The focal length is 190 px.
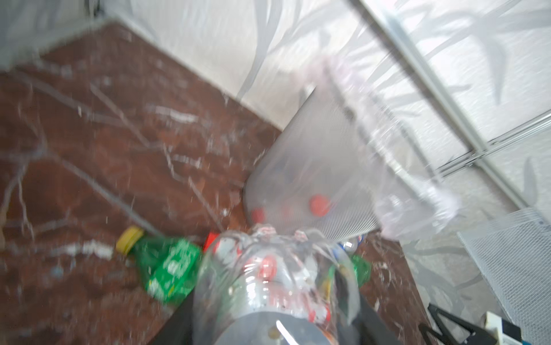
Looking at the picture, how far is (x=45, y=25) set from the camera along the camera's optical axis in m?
0.40

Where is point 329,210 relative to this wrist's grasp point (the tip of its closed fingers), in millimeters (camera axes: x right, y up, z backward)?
(81, -1, -183)

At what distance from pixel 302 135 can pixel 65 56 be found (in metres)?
0.44

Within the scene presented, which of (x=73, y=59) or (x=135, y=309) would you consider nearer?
(x=135, y=309)

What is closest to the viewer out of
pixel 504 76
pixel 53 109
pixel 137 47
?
pixel 53 109

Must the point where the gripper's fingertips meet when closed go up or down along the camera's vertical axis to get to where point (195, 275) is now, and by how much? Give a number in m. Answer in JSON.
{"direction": "down", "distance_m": 0.079}

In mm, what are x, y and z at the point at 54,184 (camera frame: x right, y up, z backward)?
(-285, -15, -250)

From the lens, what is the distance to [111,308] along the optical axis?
22.3 cm

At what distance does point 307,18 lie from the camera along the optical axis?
0.48 metres

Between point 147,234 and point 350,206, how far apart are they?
0.953 feet

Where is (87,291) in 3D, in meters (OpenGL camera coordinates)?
(-0.212, -0.127, -0.220)

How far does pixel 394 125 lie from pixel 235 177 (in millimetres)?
349

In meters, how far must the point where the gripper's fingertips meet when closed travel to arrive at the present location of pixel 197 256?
0.21

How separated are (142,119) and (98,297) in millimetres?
278

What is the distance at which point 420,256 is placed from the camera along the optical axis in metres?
0.75

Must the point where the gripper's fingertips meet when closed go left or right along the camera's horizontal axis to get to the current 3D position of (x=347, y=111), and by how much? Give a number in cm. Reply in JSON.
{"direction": "right", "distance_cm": 8.1}

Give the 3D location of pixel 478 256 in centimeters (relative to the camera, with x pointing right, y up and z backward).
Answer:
(60.4, -23.5, -57.0)

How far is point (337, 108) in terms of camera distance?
0.732 feet

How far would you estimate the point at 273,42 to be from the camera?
0.52m

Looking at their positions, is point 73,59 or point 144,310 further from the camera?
point 73,59

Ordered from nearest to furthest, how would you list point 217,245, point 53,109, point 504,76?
point 217,245 < point 53,109 < point 504,76

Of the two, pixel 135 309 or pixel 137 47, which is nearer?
pixel 135 309

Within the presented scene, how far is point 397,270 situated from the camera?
651mm

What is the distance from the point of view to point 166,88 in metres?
0.45

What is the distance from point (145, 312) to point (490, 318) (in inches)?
24.06

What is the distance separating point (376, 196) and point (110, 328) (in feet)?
1.09

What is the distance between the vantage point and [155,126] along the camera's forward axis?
381 mm
